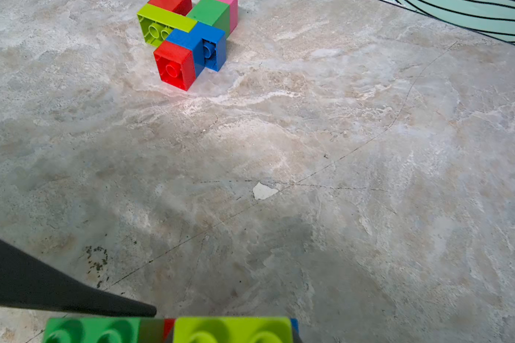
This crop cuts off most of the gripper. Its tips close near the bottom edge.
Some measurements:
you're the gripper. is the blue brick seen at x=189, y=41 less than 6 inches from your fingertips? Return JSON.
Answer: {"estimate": false}
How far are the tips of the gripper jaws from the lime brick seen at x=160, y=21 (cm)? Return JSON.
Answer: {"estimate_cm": 28.0}
